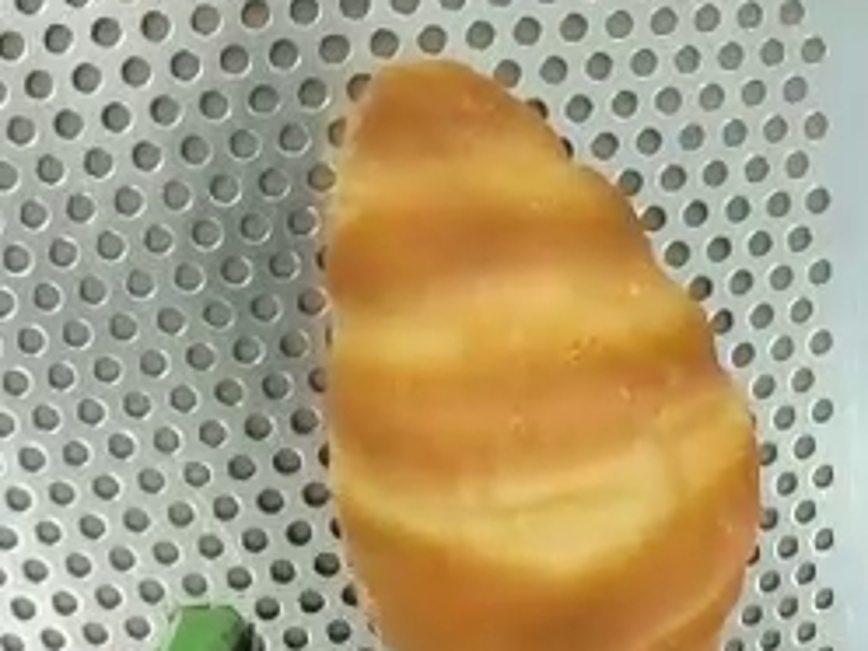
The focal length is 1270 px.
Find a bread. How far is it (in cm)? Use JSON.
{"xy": [544, 435], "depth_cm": 17.8}
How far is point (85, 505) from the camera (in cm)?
20.6
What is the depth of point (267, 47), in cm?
19.7
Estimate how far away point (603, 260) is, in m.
0.186
